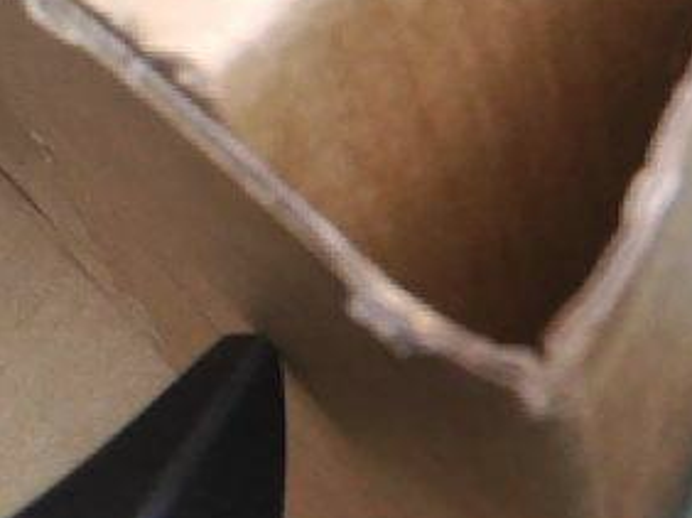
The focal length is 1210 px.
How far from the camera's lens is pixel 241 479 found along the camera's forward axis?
10.8 cm

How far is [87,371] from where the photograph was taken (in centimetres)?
29.7

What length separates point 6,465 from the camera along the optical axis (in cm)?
29.5

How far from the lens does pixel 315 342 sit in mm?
108

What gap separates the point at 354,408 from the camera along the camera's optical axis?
118 millimetres

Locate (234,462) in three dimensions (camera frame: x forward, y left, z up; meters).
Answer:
(0.106, 0.009, -0.017)

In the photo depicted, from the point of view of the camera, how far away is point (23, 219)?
318 millimetres

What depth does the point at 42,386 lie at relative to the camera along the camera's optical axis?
29.9 centimetres

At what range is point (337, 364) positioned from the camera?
10.8 centimetres

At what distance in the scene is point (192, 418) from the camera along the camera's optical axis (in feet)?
0.337
